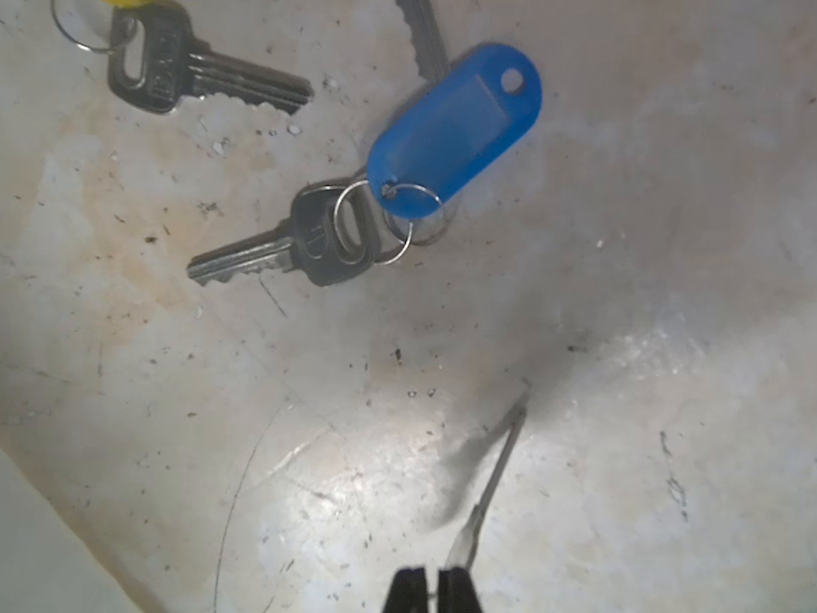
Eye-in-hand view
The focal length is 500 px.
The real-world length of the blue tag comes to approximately 48 millimeters.
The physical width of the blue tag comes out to 22 millimeters.
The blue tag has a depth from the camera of 122 millimeters.
